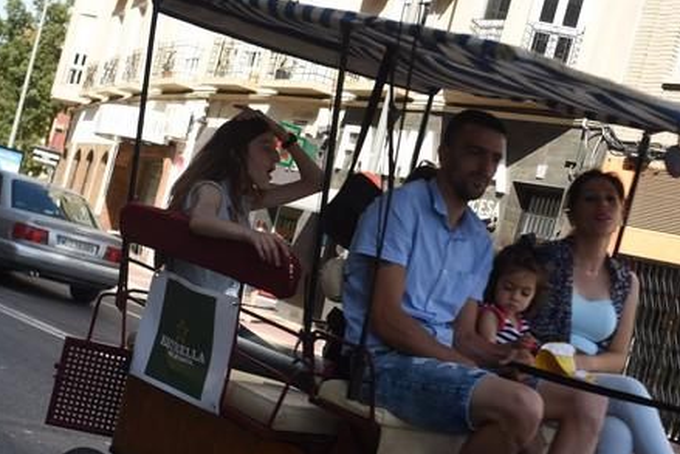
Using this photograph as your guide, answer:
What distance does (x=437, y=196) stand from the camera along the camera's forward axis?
4.39m

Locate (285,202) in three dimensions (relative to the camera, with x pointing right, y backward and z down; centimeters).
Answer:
(-24, -566, -11)

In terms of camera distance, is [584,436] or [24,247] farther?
[24,247]

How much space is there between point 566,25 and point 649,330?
21.3ft

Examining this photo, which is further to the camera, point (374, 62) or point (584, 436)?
point (374, 62)

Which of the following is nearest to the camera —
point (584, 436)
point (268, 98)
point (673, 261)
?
point (584, 436)

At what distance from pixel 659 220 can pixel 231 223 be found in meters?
16.9

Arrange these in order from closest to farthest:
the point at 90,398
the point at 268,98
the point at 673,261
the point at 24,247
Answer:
the point at 90,398
the point at 24,247
the point at 673,261
the point at 268,98

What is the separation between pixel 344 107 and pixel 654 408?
24473mm

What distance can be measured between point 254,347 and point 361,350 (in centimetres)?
170

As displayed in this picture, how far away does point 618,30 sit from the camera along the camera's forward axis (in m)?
22.3

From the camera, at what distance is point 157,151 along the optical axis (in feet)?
130

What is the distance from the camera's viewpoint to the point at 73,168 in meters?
54.3

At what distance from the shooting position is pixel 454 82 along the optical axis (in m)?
5.15

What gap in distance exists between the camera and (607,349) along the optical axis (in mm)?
5095

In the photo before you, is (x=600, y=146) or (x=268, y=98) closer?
(x=600, y=146)

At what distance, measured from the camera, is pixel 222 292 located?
449 cm

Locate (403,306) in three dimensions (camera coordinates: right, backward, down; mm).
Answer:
(211, -4298, 263)

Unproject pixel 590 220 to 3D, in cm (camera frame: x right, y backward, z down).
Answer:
(97, -500, -2)

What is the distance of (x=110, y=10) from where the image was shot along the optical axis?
50.8 meters

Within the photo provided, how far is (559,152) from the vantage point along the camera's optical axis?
73.8ft

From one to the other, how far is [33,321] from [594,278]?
9.55m

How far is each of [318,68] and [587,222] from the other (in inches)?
977
